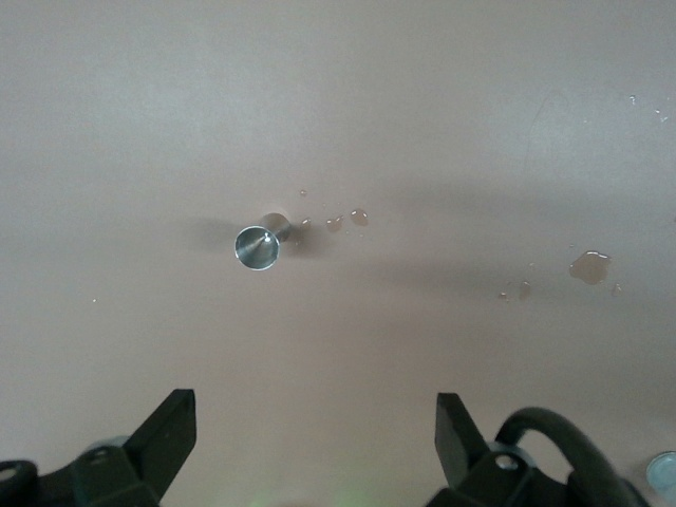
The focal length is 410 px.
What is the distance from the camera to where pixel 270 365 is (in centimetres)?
60.2

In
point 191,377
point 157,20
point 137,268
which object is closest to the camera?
point 157,20

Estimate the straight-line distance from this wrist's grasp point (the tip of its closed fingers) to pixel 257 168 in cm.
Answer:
41.7

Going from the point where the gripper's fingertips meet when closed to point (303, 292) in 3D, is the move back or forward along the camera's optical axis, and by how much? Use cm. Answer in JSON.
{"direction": "forward", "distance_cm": 40.7}

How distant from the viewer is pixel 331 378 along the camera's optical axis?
23.86 inches

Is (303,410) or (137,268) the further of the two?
(303,410)

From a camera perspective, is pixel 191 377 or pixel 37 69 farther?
pixel 191 377

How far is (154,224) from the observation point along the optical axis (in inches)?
21.57

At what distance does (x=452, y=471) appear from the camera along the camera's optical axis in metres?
0.133

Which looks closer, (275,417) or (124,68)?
(124,68)

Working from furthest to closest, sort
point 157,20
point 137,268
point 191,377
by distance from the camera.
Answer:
point 191,377, point 137,268, point 157,20

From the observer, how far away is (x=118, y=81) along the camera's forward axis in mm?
502

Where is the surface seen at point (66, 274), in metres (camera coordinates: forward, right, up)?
(0.568, -0.385, -0.023)

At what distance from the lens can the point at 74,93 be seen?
506 mm

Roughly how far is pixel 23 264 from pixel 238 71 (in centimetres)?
40.1

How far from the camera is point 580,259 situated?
556mm

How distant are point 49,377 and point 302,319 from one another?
0.397 meters

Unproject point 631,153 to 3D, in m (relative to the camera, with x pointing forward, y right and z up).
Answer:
(0.519, 0.371, 0.134)

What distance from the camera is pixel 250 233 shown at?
0.437 m

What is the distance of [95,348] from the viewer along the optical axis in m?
0.597

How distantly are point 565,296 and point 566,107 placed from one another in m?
0.252

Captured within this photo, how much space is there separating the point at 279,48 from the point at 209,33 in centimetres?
8.5

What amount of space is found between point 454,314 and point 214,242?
0.347m

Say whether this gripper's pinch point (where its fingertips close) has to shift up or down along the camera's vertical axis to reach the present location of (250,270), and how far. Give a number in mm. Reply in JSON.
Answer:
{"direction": "up", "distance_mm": 44}

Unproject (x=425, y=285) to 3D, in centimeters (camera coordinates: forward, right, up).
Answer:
(56.7, 11.6, -3.8)

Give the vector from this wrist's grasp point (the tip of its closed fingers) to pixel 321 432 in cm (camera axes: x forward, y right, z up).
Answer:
(46.6, -2.0, -20.7)

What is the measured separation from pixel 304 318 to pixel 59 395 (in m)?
0.399
